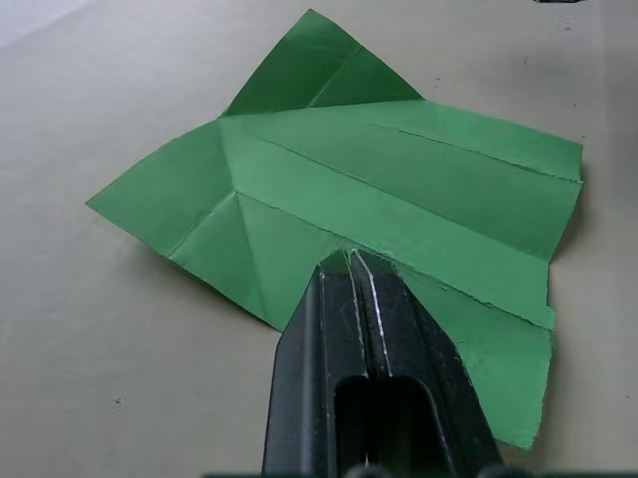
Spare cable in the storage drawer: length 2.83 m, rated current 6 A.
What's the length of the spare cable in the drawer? The spare cable is 2.83 m long.
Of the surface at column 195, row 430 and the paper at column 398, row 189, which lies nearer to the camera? the surface at column 195, row 430
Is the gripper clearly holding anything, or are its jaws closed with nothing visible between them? The jaws look closed with nothing visible gripped between them.
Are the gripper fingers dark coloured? Yes, the gripper fingers are black.
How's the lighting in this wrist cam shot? The lighting is soft and fairly dim, with no harsh glare on the surface.
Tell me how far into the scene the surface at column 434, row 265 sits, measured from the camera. roughly 11.6 centimeters
